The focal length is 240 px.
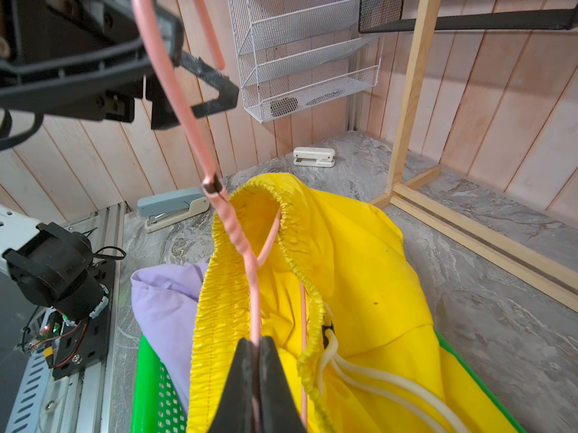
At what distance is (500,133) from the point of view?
51.6cm

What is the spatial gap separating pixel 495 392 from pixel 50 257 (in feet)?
1.723

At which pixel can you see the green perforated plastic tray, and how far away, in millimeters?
(153, 394), 206 millimeters

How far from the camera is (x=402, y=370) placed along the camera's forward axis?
185mm

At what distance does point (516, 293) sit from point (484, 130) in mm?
321

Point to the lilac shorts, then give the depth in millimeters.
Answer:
(164, 297), 252 millimeters

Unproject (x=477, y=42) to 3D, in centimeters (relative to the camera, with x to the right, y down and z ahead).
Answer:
(34.2, -30.1, 49.7)

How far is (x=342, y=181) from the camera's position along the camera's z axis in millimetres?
586

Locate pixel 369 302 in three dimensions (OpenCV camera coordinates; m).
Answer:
(0.066, 0.068, 0.217)

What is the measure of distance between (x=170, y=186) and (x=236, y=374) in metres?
0.673

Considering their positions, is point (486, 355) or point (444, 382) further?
point (486, 355)

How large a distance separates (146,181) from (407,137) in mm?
610

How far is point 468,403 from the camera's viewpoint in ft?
0.592

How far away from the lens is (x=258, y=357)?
0.257ft

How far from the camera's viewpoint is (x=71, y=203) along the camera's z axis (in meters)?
0.548

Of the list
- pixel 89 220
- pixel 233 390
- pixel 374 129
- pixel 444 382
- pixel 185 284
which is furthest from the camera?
pixel 374 129

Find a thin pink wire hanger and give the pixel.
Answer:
(235, 231)

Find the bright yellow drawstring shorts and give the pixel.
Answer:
(355, 269)

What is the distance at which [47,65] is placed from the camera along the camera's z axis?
0.078m

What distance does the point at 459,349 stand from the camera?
31.5cm

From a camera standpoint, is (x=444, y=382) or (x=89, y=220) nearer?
(x=444, y=382)
